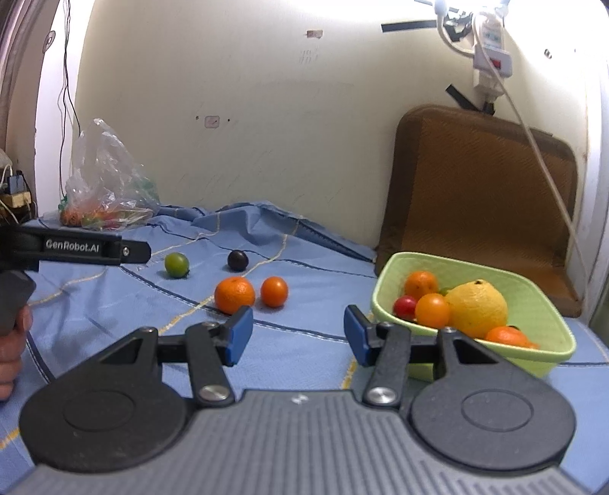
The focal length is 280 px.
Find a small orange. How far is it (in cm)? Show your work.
Pixel: (273, 291)
Edges: (274, 276), (274, 308)
Size in the image = 308 − 276 = 32 px
Actual size ≈ 3.2 cm
Depth = focal length × actual size / size in the image = 280 × 3.2 / 32 = 28.0 cm
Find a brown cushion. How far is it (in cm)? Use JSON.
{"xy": [487, 198], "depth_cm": 39.0}
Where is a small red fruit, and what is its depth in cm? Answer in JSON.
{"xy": [405, 306], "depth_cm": 25.3}
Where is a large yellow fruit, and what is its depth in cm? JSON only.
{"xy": [478, 308], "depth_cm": 18.9}
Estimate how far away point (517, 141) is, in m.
0.34
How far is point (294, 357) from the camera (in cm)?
20.9
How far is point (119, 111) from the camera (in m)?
0.58
